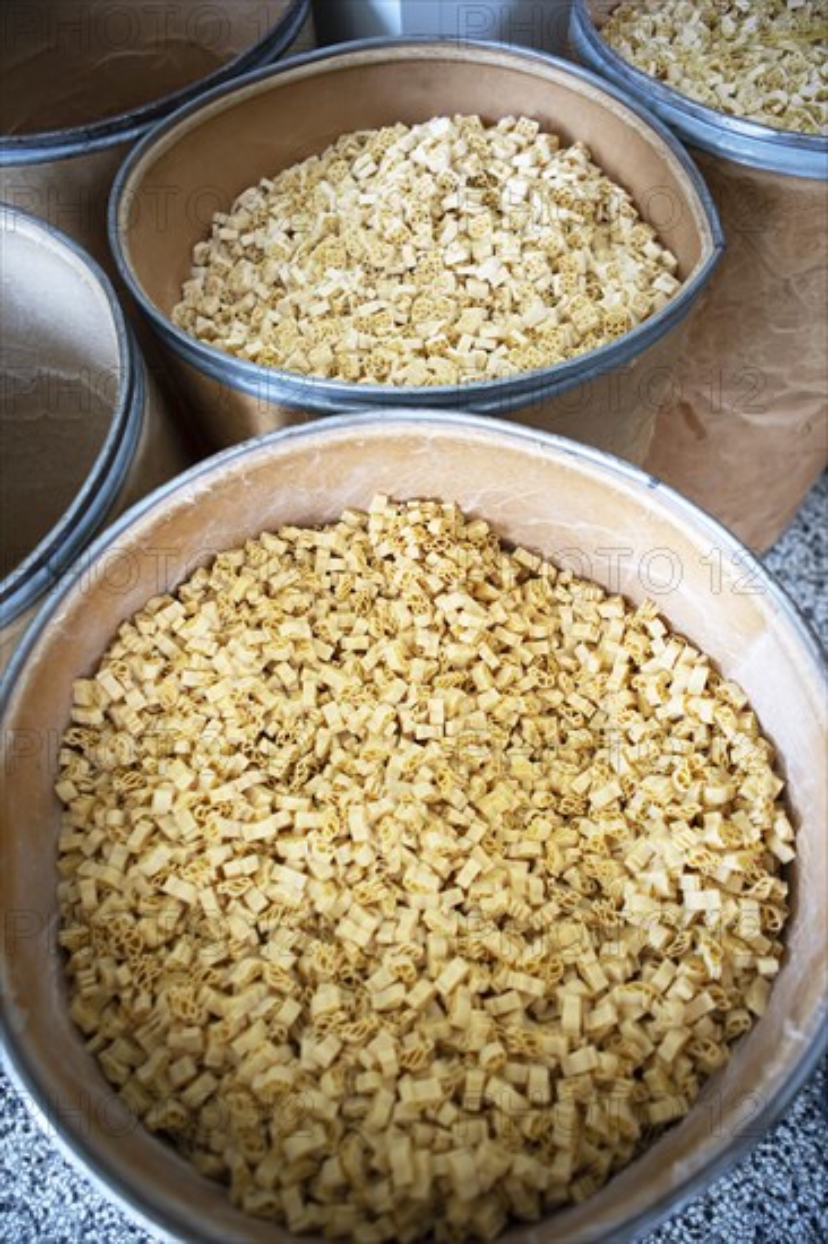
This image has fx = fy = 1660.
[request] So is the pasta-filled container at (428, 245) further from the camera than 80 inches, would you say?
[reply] No.
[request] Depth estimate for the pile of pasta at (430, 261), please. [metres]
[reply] ~1.525 metres.
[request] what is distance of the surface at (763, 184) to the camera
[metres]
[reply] ~1.506 metres.
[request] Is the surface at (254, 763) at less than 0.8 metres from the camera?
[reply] No.
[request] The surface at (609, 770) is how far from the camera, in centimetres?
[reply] ~132.1 centimetres.
